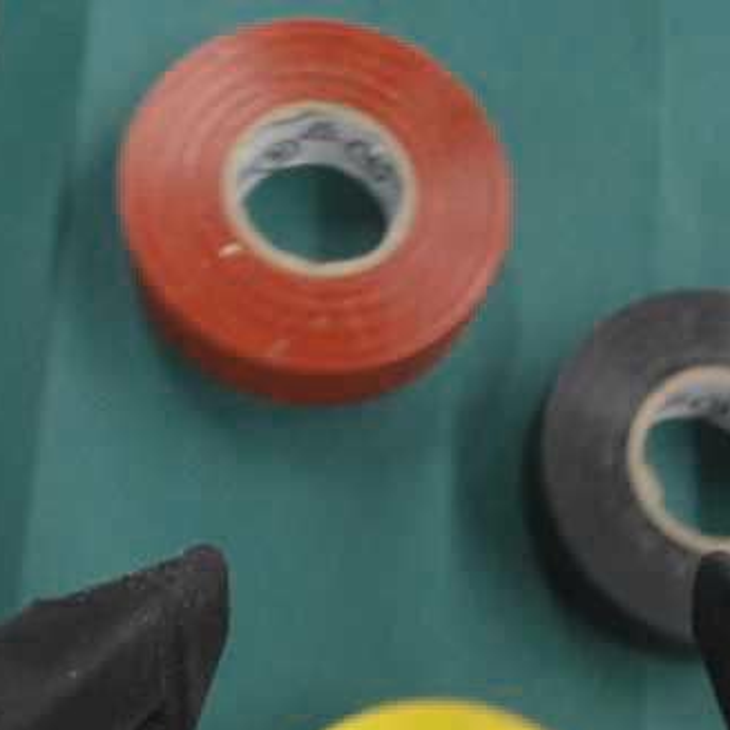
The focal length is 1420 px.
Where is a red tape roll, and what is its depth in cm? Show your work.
Pixel: (304, 90)
Edge pixels: (121, 212), (510, 212)
Size in the image = 510 − 121 = 389 px
Real size ≈ 7.3 cm
Depth = focal length × real size / size in the image = 1420 × 7.3 / 389 = 26.6 cm
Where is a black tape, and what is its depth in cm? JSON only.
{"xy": [666, 335], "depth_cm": 27.2}
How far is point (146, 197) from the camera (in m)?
0.262
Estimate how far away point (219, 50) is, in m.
0.272
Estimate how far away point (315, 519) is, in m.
0.270
